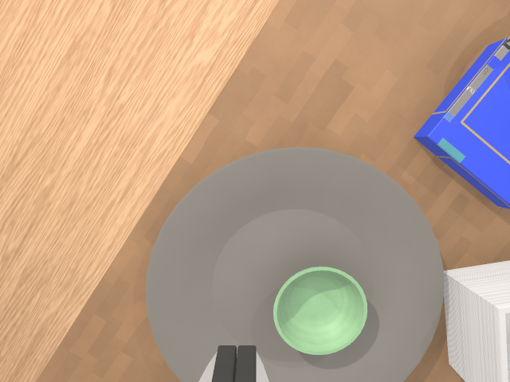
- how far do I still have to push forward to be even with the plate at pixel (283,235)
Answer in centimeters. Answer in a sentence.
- For the fingertips to be even with the plate at pixel (283,235), the arm must advance 13.0 centimeters.
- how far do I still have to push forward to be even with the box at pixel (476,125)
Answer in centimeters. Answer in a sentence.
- For the fingertips to be even with the box at pixel (476,125), the arm must advance 11.5 centimeters.
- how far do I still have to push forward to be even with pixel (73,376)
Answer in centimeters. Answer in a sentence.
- For the fingertips to be even with pixel (73,376), the arm must advance 12.8 centimeters.
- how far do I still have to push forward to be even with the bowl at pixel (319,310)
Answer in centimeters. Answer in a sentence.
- For the fingertips to be even with the bowl at pixel (319,310), the arm must advance 12.6 centimeters.
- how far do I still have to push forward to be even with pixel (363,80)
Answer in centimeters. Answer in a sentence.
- For the fingertips to be even with pixel (363,80), the arm must advance 13.6 centimeters.
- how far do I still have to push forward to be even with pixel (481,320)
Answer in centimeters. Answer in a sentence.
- For the fingertips to be even with pixel (481,320), the arm must advance 8.7 centimeters.
